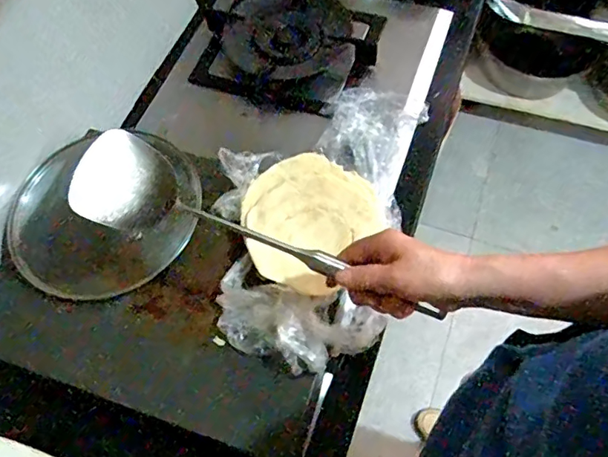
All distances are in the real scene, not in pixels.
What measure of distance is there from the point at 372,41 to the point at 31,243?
613mm

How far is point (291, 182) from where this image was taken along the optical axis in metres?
0.64

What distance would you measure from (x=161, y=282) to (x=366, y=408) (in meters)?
0.82

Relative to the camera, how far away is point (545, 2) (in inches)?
55.01

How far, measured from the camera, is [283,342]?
0.54 metres

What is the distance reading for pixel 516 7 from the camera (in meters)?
1.38

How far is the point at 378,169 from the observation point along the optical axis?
0.73 meters

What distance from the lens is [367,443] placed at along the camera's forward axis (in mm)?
1272

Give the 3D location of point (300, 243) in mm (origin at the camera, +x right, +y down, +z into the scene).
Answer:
(-4, 18, 599)

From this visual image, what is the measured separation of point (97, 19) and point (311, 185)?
489mm

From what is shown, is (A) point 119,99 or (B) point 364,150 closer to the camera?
(B) point 364,150

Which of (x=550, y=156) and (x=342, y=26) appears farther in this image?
(x=550, y=156)

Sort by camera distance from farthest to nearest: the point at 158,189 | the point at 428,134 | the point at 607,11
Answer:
1. the point at 607,11
2. the point at 428,134
3. the point at 158,189

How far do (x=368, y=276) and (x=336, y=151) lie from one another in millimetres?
334

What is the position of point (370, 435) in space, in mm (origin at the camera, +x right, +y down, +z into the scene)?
(169, 531, 1273)

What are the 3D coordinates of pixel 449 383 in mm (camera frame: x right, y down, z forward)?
(377, 400, 1287)

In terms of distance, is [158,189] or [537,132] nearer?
[158,189]

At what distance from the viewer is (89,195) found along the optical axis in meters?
0.49

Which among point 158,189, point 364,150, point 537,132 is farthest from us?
point 537,132

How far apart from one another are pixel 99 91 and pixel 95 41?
0.08m

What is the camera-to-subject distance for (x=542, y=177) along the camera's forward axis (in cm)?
159.7

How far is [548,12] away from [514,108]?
32.2 cm

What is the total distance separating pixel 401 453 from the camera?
1.26 m
